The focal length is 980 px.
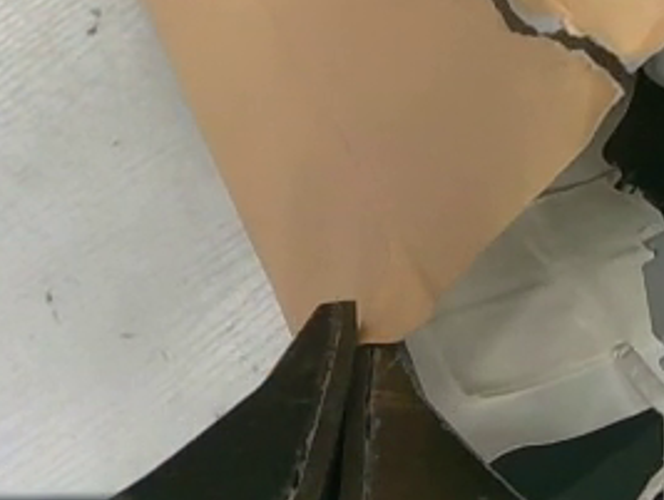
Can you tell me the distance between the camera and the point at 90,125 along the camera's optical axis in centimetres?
35.7

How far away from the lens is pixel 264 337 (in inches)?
15.05

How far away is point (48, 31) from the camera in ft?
1.14

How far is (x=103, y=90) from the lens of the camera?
355 mm

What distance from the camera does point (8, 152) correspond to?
35.3cm

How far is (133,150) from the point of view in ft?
1.19

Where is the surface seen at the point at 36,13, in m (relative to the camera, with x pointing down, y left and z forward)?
(-0.083, 0.103, 0.347)

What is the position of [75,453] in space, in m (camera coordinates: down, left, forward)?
(0.077, 0.096, 0.376)

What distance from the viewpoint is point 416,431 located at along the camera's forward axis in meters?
0.10

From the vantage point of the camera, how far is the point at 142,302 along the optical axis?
0.37m

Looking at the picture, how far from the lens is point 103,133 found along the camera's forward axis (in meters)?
0.36
